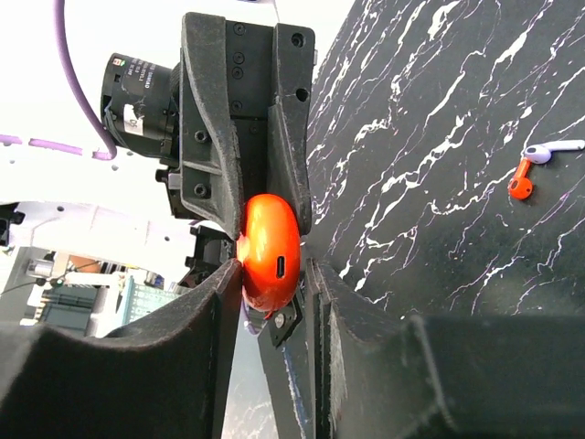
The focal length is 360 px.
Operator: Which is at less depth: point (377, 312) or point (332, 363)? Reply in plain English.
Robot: Closer: point (332, 363)
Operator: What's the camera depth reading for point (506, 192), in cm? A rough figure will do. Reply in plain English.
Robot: 27 cm, roughly.
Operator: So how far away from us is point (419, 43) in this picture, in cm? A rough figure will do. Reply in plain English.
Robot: That's 41 cm.
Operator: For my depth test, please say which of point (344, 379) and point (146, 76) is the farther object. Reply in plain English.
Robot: Point (146, 76) is the more distant one.
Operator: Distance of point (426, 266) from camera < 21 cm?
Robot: Nope.
